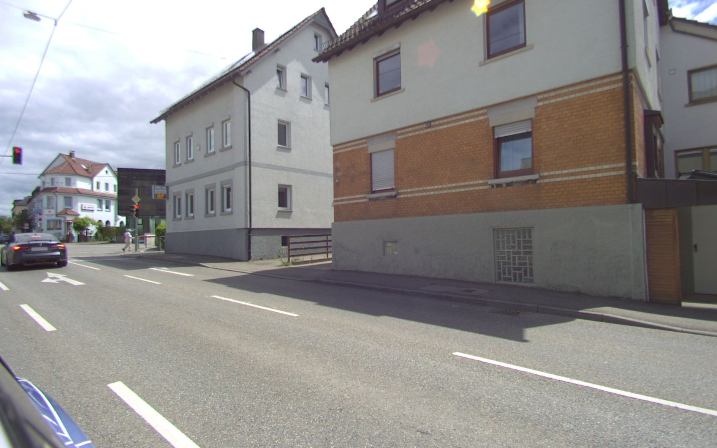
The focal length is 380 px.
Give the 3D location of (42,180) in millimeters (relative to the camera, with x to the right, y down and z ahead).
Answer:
(-50433, -6782, 59763)

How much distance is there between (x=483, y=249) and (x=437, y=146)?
3052 millimetres

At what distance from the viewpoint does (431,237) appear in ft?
34.9

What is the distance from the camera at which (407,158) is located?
11.3 m

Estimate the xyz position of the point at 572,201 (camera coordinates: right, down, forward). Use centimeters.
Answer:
(468, -48, 836)

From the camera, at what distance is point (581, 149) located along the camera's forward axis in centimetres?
826

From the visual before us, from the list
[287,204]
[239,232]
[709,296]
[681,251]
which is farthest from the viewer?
[287,204]

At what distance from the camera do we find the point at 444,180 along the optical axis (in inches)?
411

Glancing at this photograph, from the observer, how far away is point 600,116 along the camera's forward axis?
806 centimetres

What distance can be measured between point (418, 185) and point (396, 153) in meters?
1.26

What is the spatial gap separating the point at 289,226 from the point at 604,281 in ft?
45.7

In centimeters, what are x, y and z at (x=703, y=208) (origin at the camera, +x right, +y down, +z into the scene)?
(767, -34, 854)

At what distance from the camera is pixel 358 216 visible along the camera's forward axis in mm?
12563

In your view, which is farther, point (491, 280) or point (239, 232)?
point (239, 232)

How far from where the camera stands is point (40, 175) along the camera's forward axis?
59635 millimetres

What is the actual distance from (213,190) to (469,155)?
46.6ft

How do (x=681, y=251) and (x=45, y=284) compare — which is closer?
(x=681, y=251)

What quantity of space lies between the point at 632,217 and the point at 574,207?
1.03 m

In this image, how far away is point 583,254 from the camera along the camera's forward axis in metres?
8.14

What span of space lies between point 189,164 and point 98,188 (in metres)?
52.7

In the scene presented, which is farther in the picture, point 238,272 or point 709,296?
point 238,272

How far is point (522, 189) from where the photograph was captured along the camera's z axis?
356 inches

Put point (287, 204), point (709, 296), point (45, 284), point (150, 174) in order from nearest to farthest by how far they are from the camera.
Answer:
1. point (709, 296)
2. point (45, 284)
3. point (287, 204)
4. point (150, 174)
